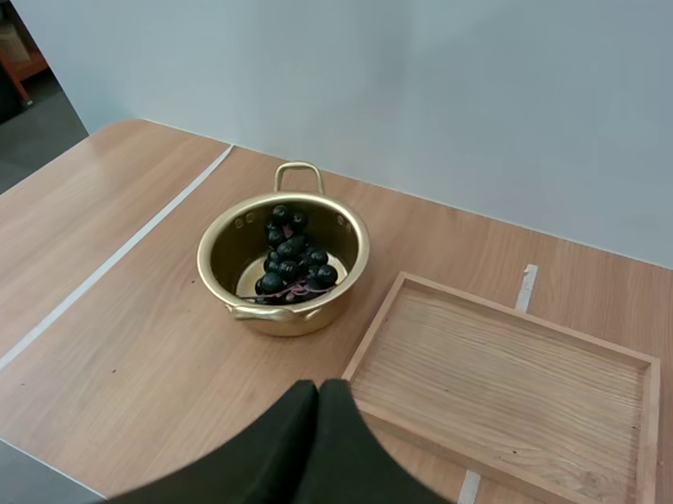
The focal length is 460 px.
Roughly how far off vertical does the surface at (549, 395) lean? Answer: 90 degrees
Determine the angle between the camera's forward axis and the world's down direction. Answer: 44 degrees
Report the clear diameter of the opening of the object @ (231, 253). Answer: 15.5 cm
